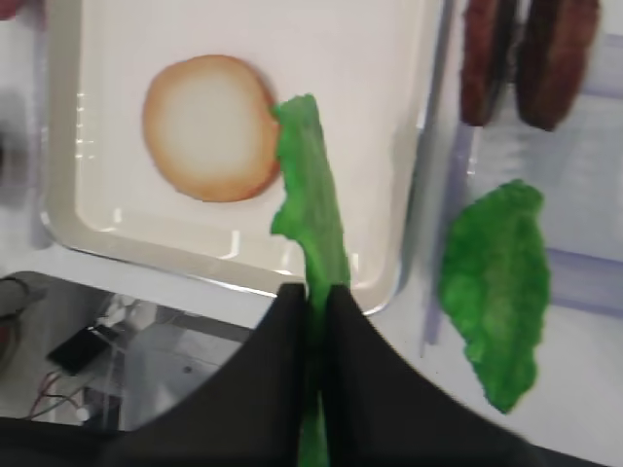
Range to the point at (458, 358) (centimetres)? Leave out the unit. 32.0
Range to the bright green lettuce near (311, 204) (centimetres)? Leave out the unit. 11.5
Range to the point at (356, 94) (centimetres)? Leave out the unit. 30.6
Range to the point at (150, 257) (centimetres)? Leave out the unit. 34.3
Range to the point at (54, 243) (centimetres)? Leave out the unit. 37.0
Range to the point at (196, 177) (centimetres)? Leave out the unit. 31.8
